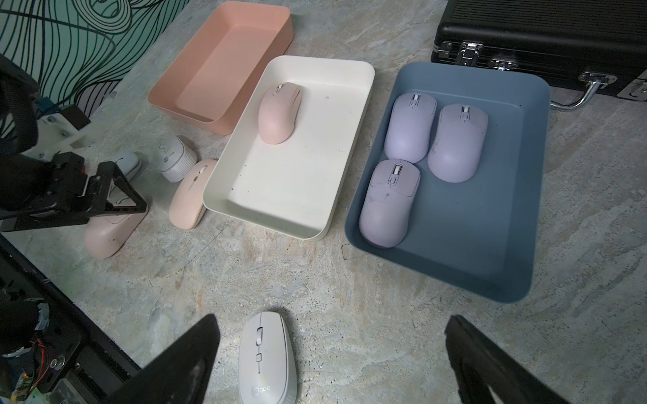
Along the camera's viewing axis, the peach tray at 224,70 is 47.3 cm out.
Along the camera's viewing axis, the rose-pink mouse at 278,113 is 35.7 cm out.
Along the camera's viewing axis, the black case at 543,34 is 28.5 cm out.
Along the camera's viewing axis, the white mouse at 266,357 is 24.2 cm out.
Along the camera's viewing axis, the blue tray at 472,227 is 27.7 cm out.
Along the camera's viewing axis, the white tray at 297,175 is 34.9 cm out.
